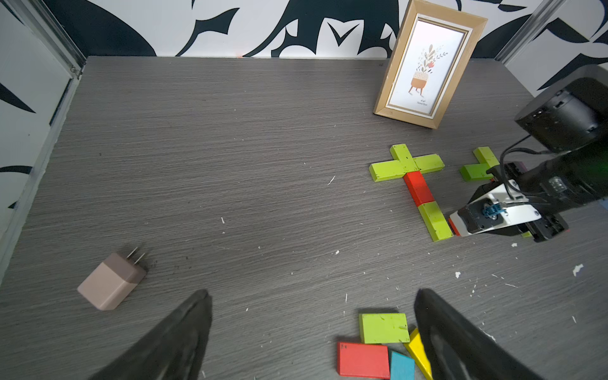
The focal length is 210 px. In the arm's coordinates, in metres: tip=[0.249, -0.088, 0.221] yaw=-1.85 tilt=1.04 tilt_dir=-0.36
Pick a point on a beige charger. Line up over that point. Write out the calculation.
Beige charger: pixel (111, 281)
Going straight down, the gripper lands at: (285, 319)
Error right in the image ≈ -0.202 m
Error up in the image ≈ 0.033 m
Image right, in the arm's axes = (cos(yaw), sin(yaw)) = (cos(-1.85), sin(-1.85)) = (-0.276, -0.961)
Image up, in the arm's axes = (-sin(yaw), cos(yaw)) = (0.961, -0.276)
Move = error right × image right + error up × image up = -0.202 × (-0.276, -0.961) + 0.033 × (0.961, -0.276) = (0.087, 0.185) m
New position = tip + move = (0.249, -0.088) + (0.087, 0.185) = (0.336, 0.097) m
Distance to move = √(0.087² + 0.185²) = 0.204 m
Lined up to begin with (within 0.02 m)? 0.204 ≥ 0.02, so no
